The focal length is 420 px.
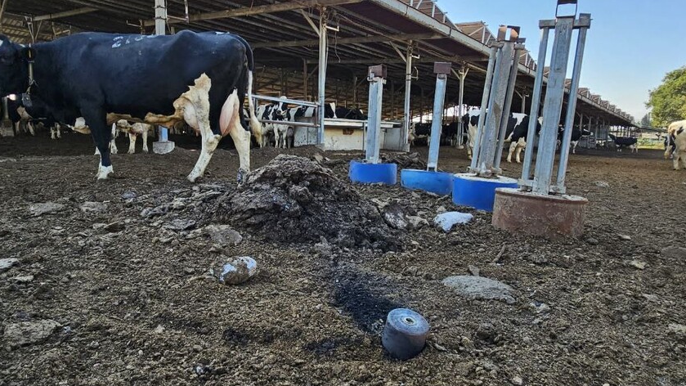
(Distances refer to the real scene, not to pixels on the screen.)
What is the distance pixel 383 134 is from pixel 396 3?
5.72m

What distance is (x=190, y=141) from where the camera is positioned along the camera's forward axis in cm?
1436

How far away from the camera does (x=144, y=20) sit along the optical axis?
13.1 meters

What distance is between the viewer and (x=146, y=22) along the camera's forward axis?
13.2 meters

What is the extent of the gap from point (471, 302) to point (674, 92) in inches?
2612

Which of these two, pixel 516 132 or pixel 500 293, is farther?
pixel 516 132

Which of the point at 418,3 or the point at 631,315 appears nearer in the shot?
the point at 631,315

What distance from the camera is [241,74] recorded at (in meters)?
5.28

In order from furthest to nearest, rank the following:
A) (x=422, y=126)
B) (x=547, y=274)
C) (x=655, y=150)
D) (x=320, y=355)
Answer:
1. (x=655, y=150)
2. (x=422, y=126)
3. (x=547, y=274)
4. (x=320, y=355)

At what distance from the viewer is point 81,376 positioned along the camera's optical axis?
1.45m

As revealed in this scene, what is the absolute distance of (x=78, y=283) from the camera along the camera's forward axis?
2201mm

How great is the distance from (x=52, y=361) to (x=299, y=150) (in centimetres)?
897

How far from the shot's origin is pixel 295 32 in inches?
583

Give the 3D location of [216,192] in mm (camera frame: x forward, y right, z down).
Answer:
(3727, -1162, -5)

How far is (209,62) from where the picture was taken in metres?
4.86

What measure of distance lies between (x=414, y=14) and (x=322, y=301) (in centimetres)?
1137

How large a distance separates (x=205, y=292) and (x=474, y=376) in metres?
1.36

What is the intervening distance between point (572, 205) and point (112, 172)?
5064 mm

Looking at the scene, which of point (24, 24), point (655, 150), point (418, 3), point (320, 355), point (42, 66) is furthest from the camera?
point (655, 150)

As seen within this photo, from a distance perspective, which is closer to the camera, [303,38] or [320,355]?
[320,355]

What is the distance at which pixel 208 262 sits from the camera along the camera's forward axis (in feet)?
8.46

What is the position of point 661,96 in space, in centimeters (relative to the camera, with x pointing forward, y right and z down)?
(5622, 4090, -1255)

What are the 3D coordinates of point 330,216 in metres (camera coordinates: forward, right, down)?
(3.46, -0.11, 0.19)
